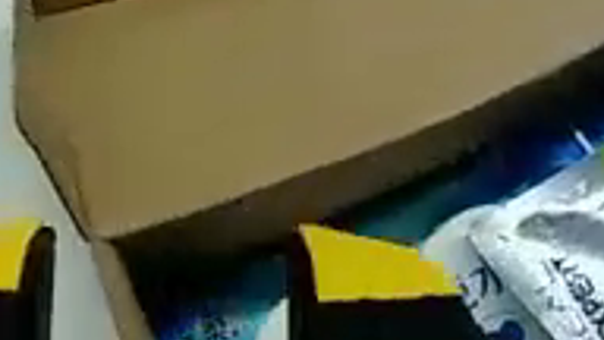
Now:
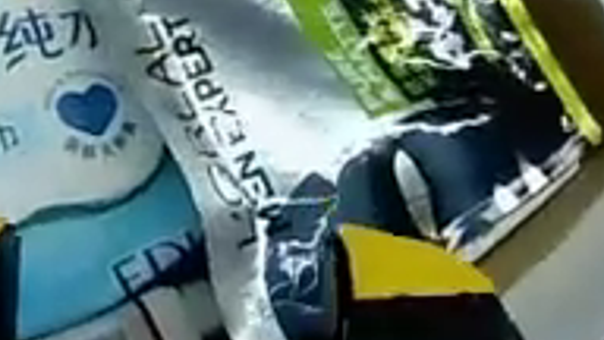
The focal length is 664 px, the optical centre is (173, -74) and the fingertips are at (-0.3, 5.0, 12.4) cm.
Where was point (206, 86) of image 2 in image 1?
[590, 304]
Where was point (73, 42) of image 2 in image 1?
[484, 292]
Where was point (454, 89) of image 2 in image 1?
out of view
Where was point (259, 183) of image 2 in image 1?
out of view
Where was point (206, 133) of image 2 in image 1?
out of view
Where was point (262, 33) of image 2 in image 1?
out of view
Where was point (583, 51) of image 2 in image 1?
out of view
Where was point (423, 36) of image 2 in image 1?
out of view
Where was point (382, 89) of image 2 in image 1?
out of view
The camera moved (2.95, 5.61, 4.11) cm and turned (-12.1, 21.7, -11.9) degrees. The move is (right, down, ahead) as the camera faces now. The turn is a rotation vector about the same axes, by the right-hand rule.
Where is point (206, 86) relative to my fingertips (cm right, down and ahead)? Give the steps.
Same point in image 1: (590, 304)
Lens distortion: too large to triangulate
Depth by eye: about 16.5 cm
Right of the camera = (x - centre x) * depth / focal length = (206 - 173) * 16.5 / 664 = 0.8 cm
Down from the camera = (y - centre y) * depth / focal length = (86 - (-74)) * 16.5 / 664 = 4.0 cm
Offset = (right, down, depth) - fingertips = (0.8, 4.0, 16.5) - (-0.3, 5.0, 12.4) = (1.1, -1.0, 4.1) cm
If I closed now, would that point be between the fingertips? no
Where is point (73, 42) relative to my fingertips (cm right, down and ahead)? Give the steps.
Same point in image 1: (484, 292)
Lens distortion: too large to triangulate
Depth by eye: about 17.3 cm
Right of the camera = (x - centre x) * depth / focal length = (73 - 173) * 17.3 / 664 = -2.6 cm
Down from the camera = (y - centre y) * depth / focal length = (42 - (-74)) * 17.3 / 664 = 3.0 cm
Offset = (right, down, depth) - fingertips = (-2.6, 3.0, 17.3) - (-0.3, 5.0, 12.4) = (-2.3, -2.0, 4.9) cm
If I closed now, would that point be between the fingertips? no
